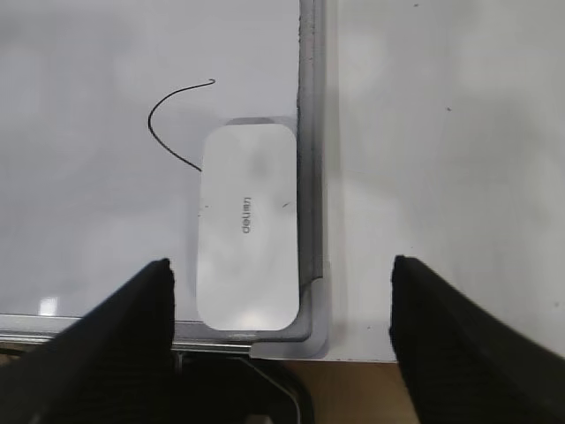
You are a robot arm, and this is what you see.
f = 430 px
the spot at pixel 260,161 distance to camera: 10.9 inches.
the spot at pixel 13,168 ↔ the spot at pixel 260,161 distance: 7.5 inches.
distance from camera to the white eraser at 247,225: 10.3 inches.
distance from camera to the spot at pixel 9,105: 13.3 inches.
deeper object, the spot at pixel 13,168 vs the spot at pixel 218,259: The spot at pixel 13,168.
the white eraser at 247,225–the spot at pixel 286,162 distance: 1.9 inches.
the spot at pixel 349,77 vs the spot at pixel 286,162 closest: The spot at pixel 286,162.
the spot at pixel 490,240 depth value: 11.3 inches.
